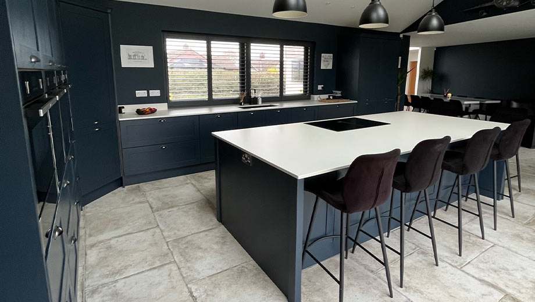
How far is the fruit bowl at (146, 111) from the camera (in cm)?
433.2
